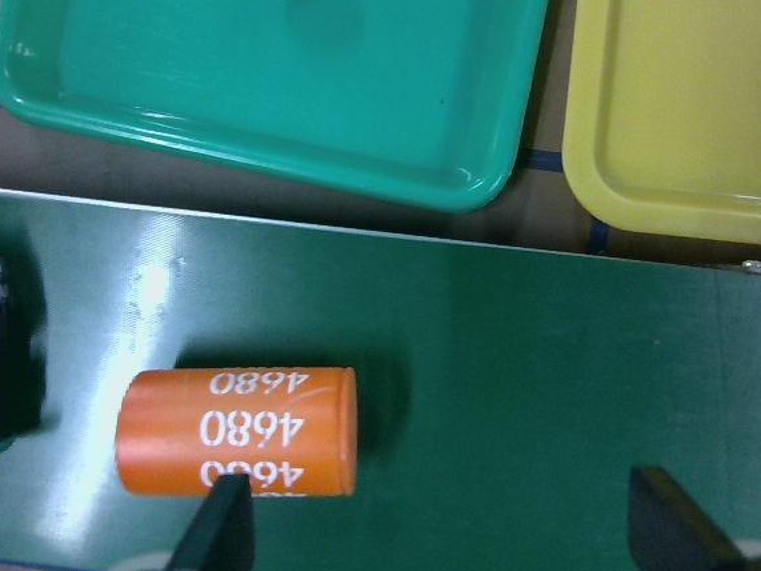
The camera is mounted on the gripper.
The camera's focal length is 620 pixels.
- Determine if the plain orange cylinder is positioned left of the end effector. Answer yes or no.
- yes
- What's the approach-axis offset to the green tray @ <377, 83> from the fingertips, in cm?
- The gripper's remaining advance to be level with the green tray @ <377, 83> is 16.3 cm.
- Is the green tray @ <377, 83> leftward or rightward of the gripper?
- To center on the green tray @ <377, 83>, the arm must translate left.
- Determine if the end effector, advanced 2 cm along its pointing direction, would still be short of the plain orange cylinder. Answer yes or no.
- yes
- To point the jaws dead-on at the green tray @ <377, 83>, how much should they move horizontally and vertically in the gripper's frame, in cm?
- To center the green tray @ <377, 83> on the tool axis, the gripper moves 1.9 cm left and 12.8 cm up.
